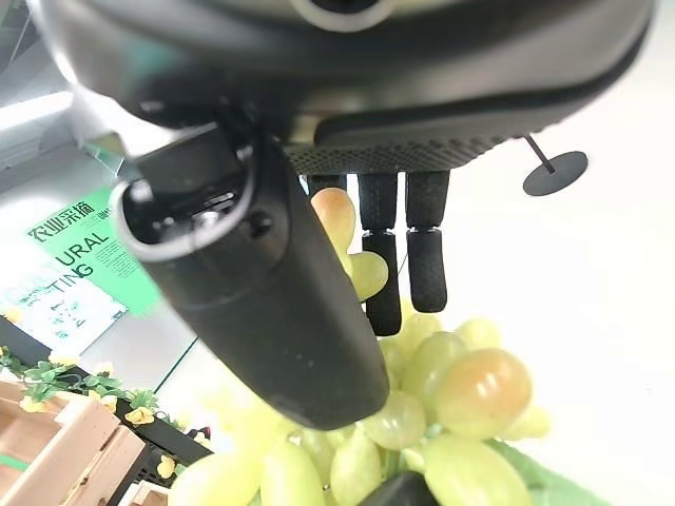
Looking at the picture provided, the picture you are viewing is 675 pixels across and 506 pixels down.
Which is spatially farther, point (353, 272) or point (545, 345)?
point (545, 345)

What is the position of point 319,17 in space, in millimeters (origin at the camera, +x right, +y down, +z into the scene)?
(-2, -31, 40)

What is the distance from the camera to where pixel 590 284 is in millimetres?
892

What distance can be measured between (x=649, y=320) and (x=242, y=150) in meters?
1.01

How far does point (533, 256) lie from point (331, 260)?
1.26 m

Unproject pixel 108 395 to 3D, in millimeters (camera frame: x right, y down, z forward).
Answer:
(-321, 190, 447)

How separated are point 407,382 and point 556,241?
1.22 metres

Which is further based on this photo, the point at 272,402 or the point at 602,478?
the point at 602,478

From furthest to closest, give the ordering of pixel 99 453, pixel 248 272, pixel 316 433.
pixel 99 453 → pixel 316 433 → pixel 248 272

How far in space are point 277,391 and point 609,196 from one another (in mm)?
1362

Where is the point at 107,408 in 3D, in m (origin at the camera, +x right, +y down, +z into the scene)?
(-0.298, 0.192, 0.413)

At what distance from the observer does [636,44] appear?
4.8 centimetres

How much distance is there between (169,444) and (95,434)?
11.8 centimetres

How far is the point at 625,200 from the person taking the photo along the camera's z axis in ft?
3.24

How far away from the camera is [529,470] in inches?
4.38

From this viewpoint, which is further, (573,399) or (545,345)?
(545,345)

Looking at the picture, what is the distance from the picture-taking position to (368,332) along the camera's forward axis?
0.08 meters

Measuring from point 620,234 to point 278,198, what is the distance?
1.22 m

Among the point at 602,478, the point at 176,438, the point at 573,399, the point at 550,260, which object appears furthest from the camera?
the point at 550,260

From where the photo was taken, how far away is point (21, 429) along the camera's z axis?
0.52 meters

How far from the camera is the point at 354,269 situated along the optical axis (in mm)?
126

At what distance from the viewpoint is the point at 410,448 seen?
11.3 centimetres

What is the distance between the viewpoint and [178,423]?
507 millimetres
